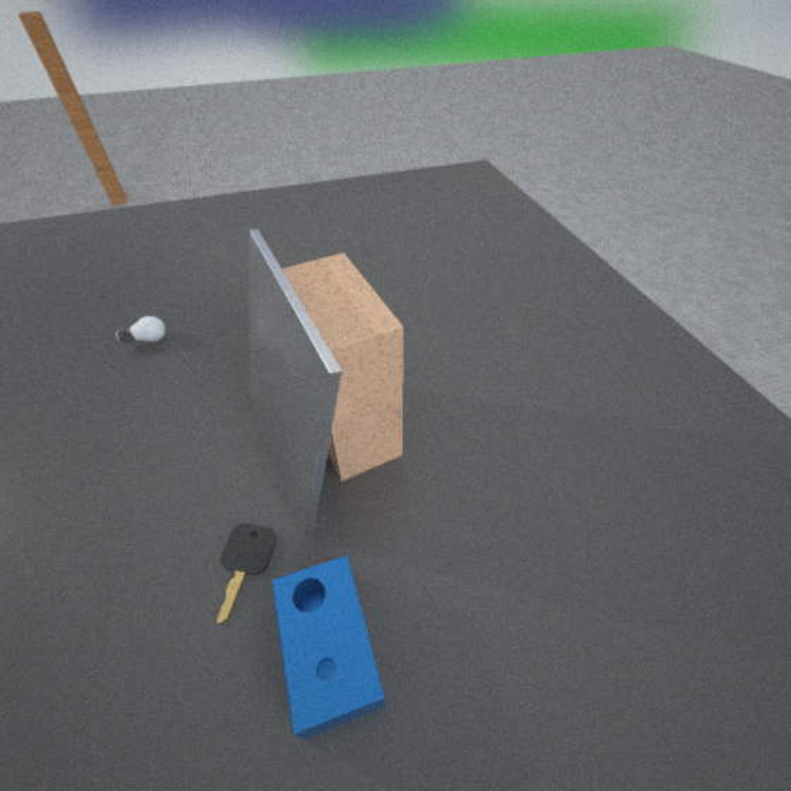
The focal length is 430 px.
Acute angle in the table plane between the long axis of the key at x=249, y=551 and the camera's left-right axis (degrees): 80
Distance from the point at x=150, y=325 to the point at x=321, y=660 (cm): 30
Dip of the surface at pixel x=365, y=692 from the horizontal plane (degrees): 0
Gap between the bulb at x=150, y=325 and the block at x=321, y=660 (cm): 25
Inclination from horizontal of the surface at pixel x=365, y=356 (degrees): 90
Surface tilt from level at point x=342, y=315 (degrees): 0
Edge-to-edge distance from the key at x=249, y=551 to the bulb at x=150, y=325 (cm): 20
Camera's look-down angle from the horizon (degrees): 48
